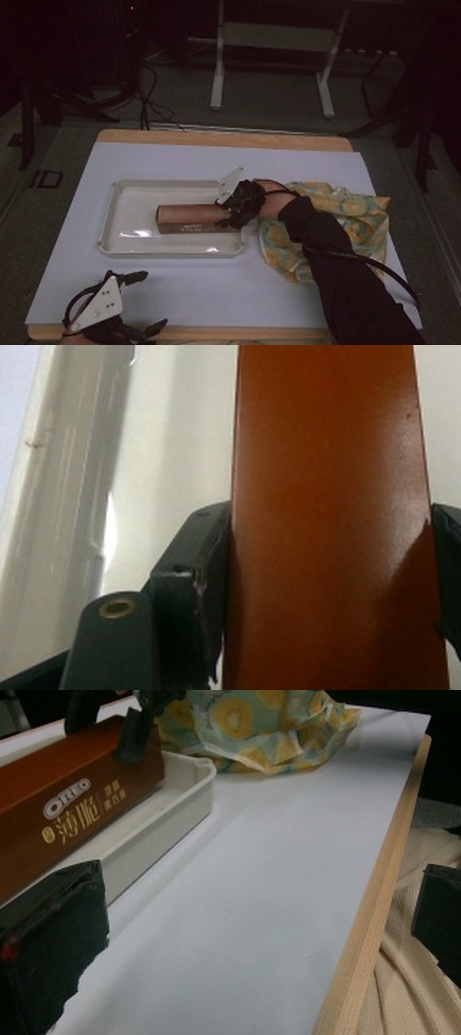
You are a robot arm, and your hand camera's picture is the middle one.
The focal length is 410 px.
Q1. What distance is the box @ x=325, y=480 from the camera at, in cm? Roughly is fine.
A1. About 9 centimeters from the camera.

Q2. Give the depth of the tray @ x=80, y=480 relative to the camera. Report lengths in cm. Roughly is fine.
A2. 16 centimeters.

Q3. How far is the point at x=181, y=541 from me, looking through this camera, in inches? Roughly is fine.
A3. 3 inches or so.

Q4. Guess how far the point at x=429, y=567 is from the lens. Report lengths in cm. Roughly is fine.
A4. Depth: 8 centimeters.

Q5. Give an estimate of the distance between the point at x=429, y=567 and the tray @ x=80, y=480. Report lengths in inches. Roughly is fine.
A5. approx 5 inches

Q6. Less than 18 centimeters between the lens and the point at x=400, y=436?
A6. yes

